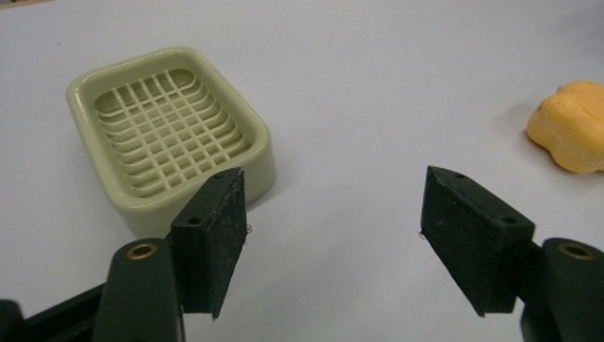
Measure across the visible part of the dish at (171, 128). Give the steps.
True size ≈ 8.4 cm
Opposite edges: (94, 166), (248, 106)
Size in the image = √((248 − 94)² + (166 − 106)²) = 165 px
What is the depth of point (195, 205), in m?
0.078
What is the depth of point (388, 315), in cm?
14.3
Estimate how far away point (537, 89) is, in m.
0.252
